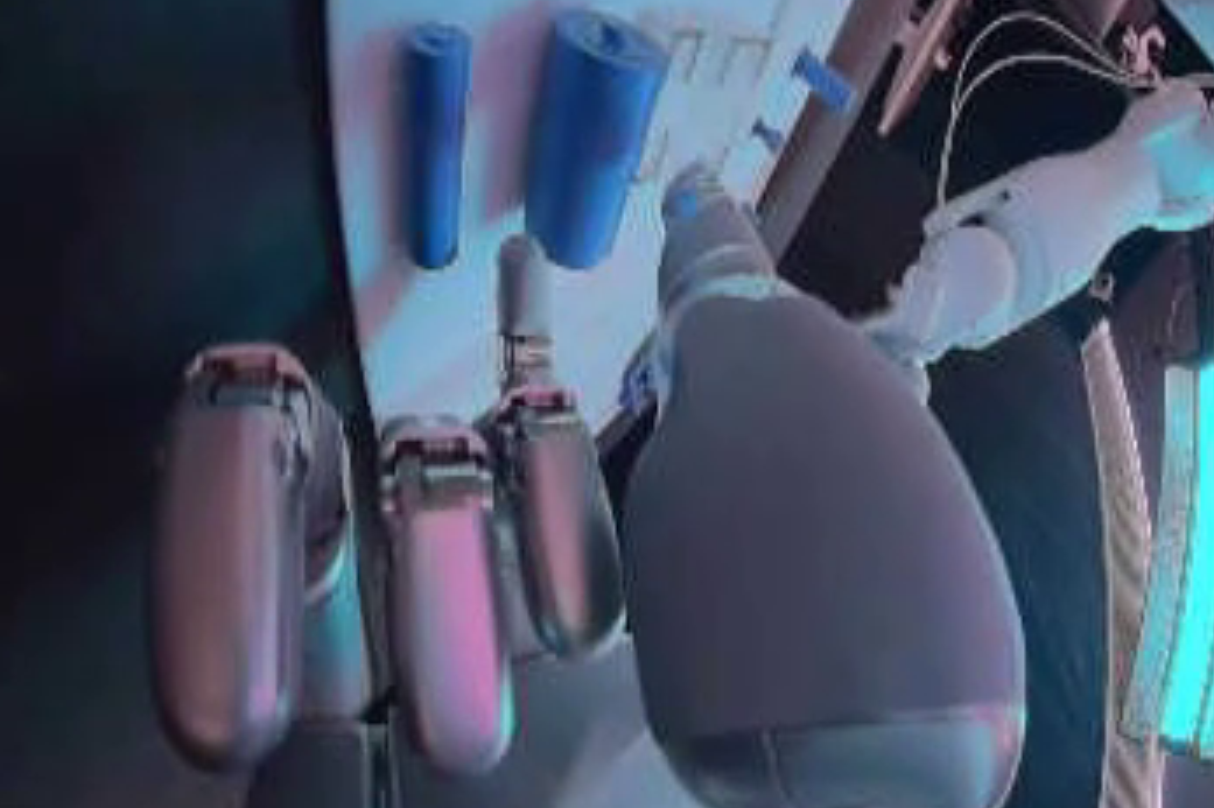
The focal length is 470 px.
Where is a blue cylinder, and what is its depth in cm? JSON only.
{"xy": [603, 75], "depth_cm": 11.3}
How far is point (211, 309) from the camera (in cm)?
8.8
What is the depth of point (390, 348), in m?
0.148
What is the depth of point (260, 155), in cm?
8.1
